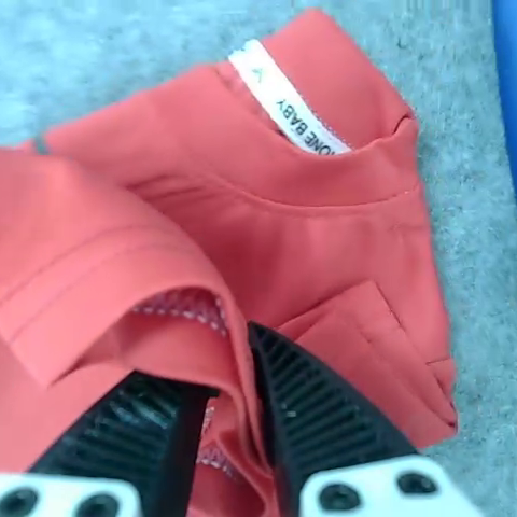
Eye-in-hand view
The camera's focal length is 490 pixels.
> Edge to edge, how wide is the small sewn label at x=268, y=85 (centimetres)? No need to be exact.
Roughly 1 centimetre.
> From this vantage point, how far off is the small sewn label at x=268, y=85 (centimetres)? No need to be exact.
Roughly 15 centimetres.
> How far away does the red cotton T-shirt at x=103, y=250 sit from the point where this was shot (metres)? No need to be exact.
Roughly 0.10 metres.
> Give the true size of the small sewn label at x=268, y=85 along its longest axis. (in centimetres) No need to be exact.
Roughly 4 centimetres.
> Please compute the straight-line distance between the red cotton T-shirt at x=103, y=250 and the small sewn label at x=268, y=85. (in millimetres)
Roughly 78 millimetres.
